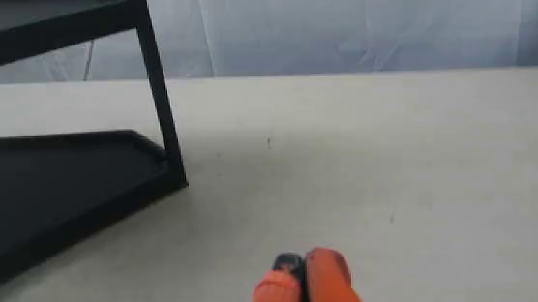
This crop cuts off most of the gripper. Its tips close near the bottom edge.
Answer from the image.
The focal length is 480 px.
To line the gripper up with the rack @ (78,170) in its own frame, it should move 21.7 cm to the left and 9.9 cm down.
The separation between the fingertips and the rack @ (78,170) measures 40.9 cm.
